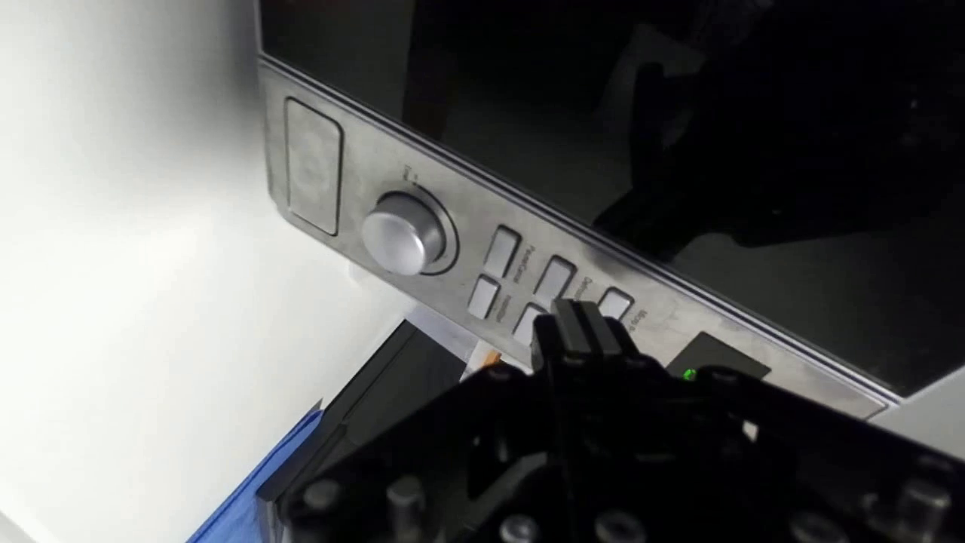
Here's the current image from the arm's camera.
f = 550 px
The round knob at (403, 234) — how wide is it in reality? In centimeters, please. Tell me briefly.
A gripper closing on the round knob at (403, 234) needs an opening of about 2.9 centimeters.
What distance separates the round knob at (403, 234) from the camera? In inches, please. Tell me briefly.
In this image, the depth of the round knob at (403, 234) is roughly 8.0 inches.
